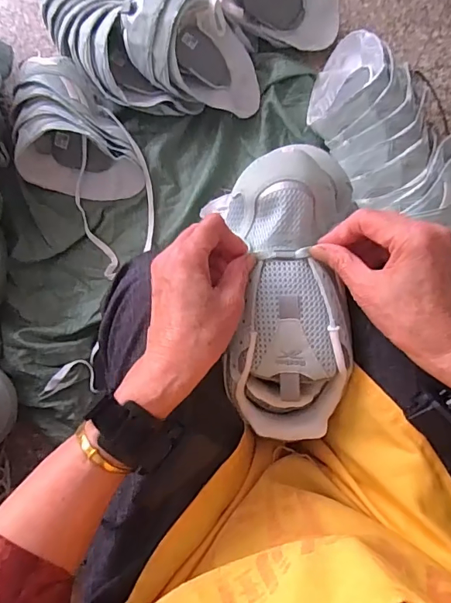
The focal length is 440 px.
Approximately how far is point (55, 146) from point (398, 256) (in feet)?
2.508

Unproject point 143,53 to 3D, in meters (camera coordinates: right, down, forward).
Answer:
(-0.141, -0.426, 0.753)

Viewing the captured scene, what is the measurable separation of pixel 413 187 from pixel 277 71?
1.146 feet

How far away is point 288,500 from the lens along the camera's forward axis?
0.356 m

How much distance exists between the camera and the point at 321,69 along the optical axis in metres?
0.864

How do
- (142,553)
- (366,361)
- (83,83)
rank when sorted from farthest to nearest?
(83,83)
(366,361)
(142,553)

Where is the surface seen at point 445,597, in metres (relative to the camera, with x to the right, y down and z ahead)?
(0.123, 0.165, 0.255)

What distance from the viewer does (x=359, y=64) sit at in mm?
828

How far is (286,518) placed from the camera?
13.54 inches

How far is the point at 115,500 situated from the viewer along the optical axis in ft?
1.210

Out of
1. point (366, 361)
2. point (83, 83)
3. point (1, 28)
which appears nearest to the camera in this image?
point (366, 361)

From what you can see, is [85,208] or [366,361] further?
[85,208]

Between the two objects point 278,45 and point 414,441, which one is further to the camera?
point 278,45

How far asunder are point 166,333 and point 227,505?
6.46 inches

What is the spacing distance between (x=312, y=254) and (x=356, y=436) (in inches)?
6.25

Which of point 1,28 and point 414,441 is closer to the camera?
point 414,441

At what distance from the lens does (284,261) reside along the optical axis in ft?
1.233

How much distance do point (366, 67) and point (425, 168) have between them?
24.1 centimetres

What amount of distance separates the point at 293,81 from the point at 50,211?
0.531 meters

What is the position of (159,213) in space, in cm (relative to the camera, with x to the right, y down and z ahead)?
(-12.9, -17.2, 85.5)

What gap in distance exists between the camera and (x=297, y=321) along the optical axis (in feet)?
1.193

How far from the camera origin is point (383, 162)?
2.304 ft

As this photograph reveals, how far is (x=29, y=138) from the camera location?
768 mm
